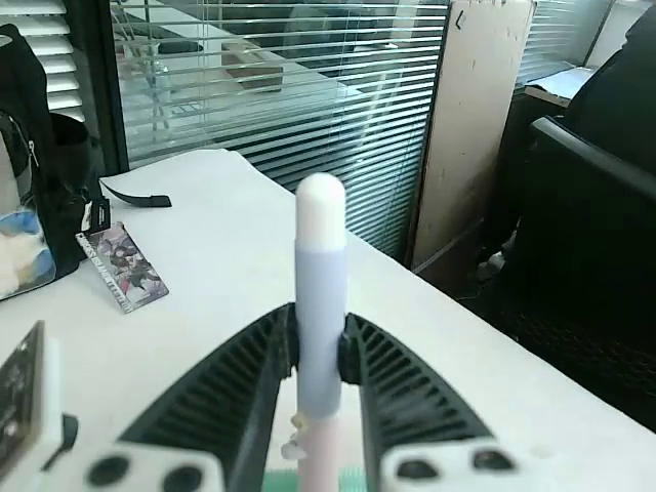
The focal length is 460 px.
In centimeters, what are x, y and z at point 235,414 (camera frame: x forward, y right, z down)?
(9.2, -1.7, 3.4)

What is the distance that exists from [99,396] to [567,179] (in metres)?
0.565

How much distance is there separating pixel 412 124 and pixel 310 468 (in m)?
1.037

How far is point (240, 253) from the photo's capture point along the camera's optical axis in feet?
1.726

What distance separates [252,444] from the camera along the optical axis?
0.287ft

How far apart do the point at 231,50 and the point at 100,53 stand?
209mm

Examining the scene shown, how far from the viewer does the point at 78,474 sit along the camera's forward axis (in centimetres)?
7.2

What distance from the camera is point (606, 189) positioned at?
1.827 ft

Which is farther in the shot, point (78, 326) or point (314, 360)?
point (78, 326)

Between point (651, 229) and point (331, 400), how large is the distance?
1.858ft

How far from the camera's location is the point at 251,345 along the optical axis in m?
0.115

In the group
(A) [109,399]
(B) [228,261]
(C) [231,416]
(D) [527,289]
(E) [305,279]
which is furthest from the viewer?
(D) [527,289]

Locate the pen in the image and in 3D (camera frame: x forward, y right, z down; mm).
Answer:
(317,267), at (122, -1, 7)

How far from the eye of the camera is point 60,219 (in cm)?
39.9

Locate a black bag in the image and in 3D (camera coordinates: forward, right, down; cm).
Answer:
[30,195], at (37.5, -23.5, -3.6)

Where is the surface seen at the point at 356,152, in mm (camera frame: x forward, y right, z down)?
(1002, 73, -190)

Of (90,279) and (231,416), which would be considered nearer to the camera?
(231,416)

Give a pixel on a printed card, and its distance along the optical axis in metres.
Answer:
(122, 271), 0.422 metres

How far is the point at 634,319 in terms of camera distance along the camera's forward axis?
0.622 metres

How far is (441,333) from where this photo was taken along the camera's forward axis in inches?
20.28
